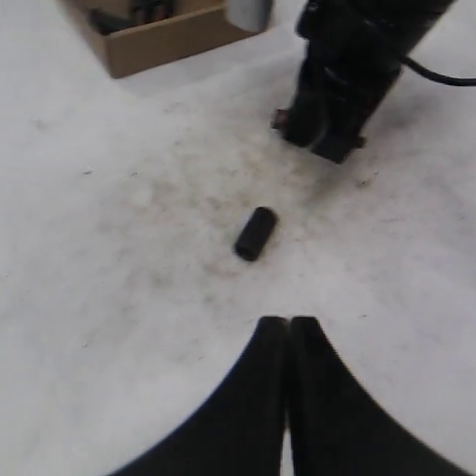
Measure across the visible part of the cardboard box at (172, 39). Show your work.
True size ≈ 12.7 cm
Endpoints: (86, 39), (241, 39)
Size in the image = 241 - 86 = 155 px
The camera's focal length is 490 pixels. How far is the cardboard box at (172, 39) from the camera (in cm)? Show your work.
Distance = focal length × true size / size in the image = 490 × 12.7 / 155 = 40.1 cm
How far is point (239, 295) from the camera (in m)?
0.31
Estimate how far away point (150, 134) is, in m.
0.36
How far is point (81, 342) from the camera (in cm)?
27.4
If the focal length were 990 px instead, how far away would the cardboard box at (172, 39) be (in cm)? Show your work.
Distance = focal length × true size / size in the image = 990 × 12.7 / 155 = 81.1 cm
